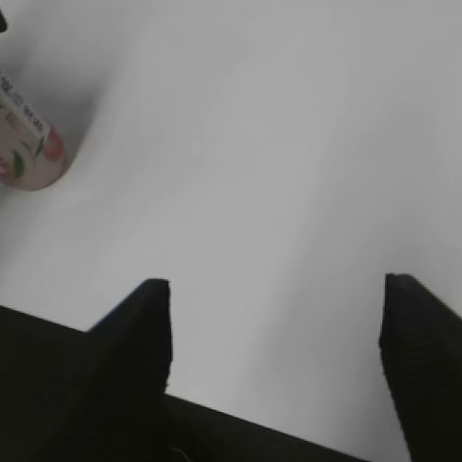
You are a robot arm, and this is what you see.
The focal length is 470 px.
Give me the fingertip distance to the bottle at (18, 146).
Options: 334 mm | 171 mm
334 mm
